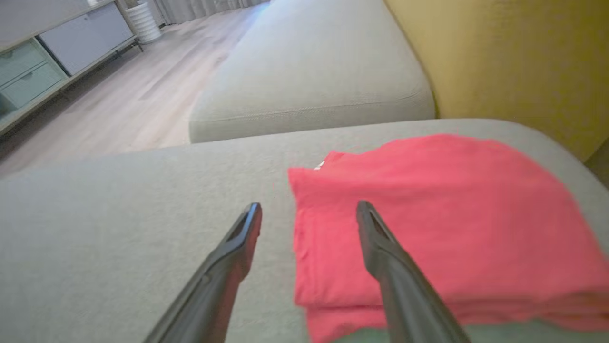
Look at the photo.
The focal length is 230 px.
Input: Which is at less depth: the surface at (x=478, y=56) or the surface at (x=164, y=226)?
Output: the surface at (x=164, y=226)
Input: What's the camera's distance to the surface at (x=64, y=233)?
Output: 11.1in
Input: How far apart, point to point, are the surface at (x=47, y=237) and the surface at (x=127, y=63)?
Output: 107.9in
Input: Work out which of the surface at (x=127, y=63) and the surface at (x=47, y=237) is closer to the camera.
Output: the surface at (x=47, y=237)
